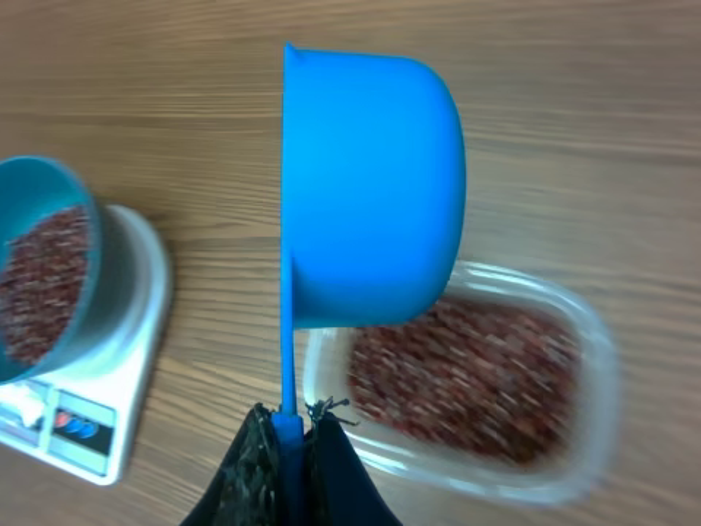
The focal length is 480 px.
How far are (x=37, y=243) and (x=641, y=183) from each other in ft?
1.509

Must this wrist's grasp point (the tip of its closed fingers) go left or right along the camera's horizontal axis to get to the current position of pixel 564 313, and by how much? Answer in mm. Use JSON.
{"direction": "right", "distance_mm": 125}

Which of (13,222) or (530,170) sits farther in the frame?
(13,222)

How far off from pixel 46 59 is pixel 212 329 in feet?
1.249

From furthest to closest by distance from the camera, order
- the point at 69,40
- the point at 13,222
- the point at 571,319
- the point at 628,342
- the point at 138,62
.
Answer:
the point at 69,40 → the point at 138,62 → the point at 13,222 → the point at 628,342 → the point at 571,319

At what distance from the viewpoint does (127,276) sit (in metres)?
0.342

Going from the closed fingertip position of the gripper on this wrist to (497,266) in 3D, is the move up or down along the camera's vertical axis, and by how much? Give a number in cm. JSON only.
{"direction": "up", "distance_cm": 3.2}

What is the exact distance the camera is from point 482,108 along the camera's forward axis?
0.368 meters

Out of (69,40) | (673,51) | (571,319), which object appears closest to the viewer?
(571,319)

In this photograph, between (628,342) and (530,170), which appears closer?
(628,342)

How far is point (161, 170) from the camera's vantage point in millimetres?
425

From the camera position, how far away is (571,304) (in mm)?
260

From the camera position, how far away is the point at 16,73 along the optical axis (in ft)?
1.643

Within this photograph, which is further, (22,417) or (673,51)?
(22,417)

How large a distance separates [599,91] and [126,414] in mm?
428

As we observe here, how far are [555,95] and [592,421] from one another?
231mm

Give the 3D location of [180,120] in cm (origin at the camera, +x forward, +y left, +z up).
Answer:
(43.2, 16.1, 13.4)

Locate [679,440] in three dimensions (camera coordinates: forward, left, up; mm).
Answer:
(297, -193, -105)

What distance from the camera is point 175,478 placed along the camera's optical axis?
35.9 centimetres

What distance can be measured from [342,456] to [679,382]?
0.308 meters

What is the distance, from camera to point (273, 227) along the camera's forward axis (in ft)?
1.268

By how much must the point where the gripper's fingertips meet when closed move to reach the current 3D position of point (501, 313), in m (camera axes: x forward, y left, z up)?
(0.197, -0.098, 0.004)

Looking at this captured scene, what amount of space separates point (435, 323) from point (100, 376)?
0.270 m

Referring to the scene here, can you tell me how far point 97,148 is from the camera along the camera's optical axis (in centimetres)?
44.9

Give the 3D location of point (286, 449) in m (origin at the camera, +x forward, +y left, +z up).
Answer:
(0.074, 0.010, -0.029)

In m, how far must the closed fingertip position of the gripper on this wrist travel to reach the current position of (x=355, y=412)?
0.235

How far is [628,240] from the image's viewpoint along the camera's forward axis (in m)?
0.327
